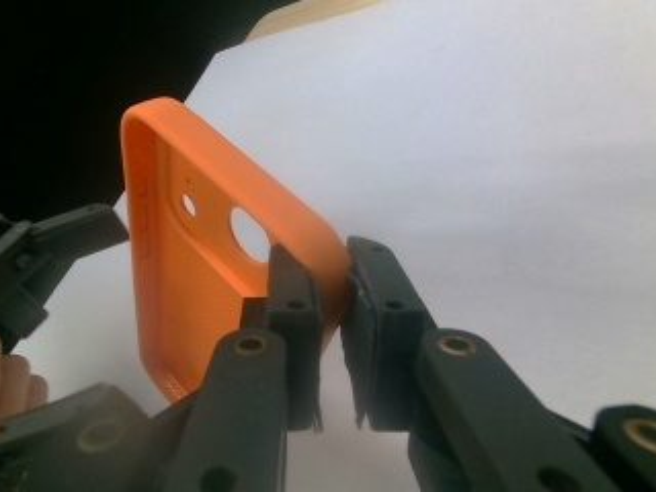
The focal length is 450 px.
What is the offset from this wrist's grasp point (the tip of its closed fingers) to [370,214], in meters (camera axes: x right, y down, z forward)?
(0.028, -0.026, 0.173)

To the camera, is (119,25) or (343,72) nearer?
(343,72)

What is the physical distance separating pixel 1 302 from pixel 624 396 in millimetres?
258

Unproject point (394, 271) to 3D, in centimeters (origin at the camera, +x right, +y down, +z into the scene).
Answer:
(1.3, 0.5, 9.0)

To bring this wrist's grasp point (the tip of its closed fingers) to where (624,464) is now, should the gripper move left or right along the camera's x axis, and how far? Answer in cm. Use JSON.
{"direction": "right", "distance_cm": 3.4}

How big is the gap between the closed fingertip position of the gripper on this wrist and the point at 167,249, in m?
0.08

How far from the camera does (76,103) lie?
1056mm

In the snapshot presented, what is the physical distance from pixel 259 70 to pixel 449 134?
284 mm

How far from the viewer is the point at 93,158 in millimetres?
1082

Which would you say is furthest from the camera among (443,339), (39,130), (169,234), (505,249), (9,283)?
(39,130)

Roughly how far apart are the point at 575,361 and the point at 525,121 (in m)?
0.14

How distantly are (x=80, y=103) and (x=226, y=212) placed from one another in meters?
1.16

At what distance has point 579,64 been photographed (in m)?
0.26

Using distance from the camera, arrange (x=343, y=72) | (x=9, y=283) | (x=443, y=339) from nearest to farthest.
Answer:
(x=443, y=339), (x=9, y=283), (x=343, y=72)

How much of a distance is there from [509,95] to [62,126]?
108.5 centimetres

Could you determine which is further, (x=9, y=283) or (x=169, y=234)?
(x=9, y=283)

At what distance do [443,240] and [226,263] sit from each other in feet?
0.46

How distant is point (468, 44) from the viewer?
1.054ft

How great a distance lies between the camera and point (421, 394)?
0.246ft

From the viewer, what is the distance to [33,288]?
20.5 cm

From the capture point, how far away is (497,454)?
4.9 cm

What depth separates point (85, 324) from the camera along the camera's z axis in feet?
1.35

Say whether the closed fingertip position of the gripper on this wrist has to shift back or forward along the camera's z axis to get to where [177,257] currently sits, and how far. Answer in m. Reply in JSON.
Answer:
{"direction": "forward", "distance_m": 0.050}

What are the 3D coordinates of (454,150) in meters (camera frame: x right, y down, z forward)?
(0.075, -0.058, 0.277)

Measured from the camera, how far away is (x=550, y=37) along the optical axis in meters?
0.28

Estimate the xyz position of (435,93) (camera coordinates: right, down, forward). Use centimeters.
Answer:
(7.3, -10.5, 31.2)
